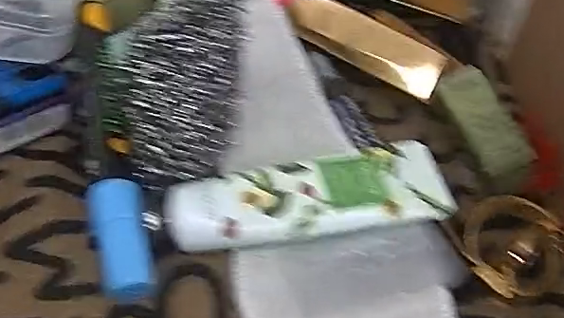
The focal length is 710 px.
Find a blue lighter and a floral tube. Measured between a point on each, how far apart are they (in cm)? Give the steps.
Blue lighter: pixel (123, 237), depth ≈ 23.6 cm
Floral tube: pixel (308, 195), depth ≈ 24.9 cm
Difference across the image ≈ 6.5 cm
Depth difference = 24.9 - 23.6 = 1.3 cm
Straight-line distance = sqrt(difference across the image^2 + depth difference^2) = sqrt(6.5^2 + 1.3^2) = 6.6 cm
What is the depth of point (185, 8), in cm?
24.7
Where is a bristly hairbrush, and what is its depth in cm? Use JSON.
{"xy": [185, 81], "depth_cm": 24.7}
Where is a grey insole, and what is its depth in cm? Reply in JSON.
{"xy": [346, 280], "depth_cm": 24.2}
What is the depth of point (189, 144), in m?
0.25
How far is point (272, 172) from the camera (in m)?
0.25
